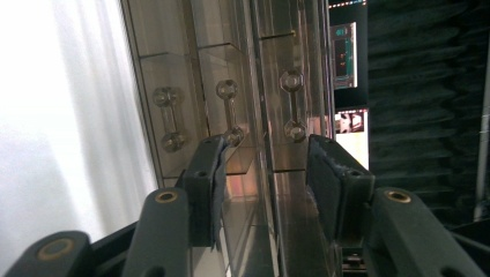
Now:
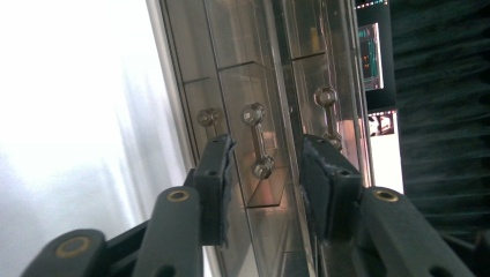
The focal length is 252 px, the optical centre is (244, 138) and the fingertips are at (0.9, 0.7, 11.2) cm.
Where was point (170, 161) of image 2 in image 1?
[118, 142]
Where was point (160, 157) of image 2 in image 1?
[105, 138]
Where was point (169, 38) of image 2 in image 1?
[123, 4]
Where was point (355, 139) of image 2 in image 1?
[320, 128]
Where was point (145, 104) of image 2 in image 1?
[86, 76]
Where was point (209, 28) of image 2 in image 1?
out of view
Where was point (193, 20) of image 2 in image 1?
out of view
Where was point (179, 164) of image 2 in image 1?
[130, 146]
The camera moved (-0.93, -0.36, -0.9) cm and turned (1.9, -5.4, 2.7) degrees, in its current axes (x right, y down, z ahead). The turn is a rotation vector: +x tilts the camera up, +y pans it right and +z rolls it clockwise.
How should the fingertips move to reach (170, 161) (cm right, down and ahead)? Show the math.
Match in image 1: (118, 142)
Lens distortion: small
With the camera's turn undone = (118, 142) rotated by (-1.9, 5.4, -2.7) degrees = (147, 155)
Disparity in x = 147 - 170 = -23 px
Pixels from centre = 147 - 244 = -97 px
Depth = (focal length * move right - pixels from centre * move ahead) / disparity = (252 * (-0.93) - (-97) * (-0.9)) / (-23) = (-234.36 - 87.3) / (-23) = -321.66 / (-23) = 14.0 cm
Right of the camera = (x - centre x) * depth / focal length = (170 - 244) * 14.0 / 252 = -4.1 cm
Down from the camera = (y - centre y) * depth / focal length = (161 - 138) * 14.0 / 252 = 1.3 cm
Offset = (right, down, depth) - fingertips = (-4.1, 1.3, 14.0) - (0.9, 0.7, 11.2) = (-5.0, 0.6, 2.8) cm
If I closed now, would that point be between the fingertips? no
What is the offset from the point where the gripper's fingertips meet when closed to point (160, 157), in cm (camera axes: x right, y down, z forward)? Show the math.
Match in image 1: (105, 138)
Lens distortion: small
With the camera's turn undone = (105, 138) rotated by (-1.9, 5.4, -2.7) degrees = (135, 152)
Disparity in x = 135 - 160 = -25 px
Pixels from centre = 135 - 244 = -109 px
Depth = (focal length * move right - pixels from centre * move ahead) / disparity = (252 * (-0.93) - (-109) * (-0.9)) / (-25) = (-234.36 - 98.1) / (-25) = -332.46 / (-25) = 13.3 cm
Right of the camera = (x - centre x) * depth / focal length = (160 - 244) * 13.3 / 252 = -4.4 cm
Down from the camera = (y - centre y) * depth / focal length = (157 - 138) * 13.3 / 252 = 1.0 cm
Offset = (right, down, depth) - fingertips = (-4.4, 1.0, 13.3) - (0.9, 0.7, 11.2) = (-5.3, 0.3, 2.1) cm
If I closed now, would that point be between the fingertips? no
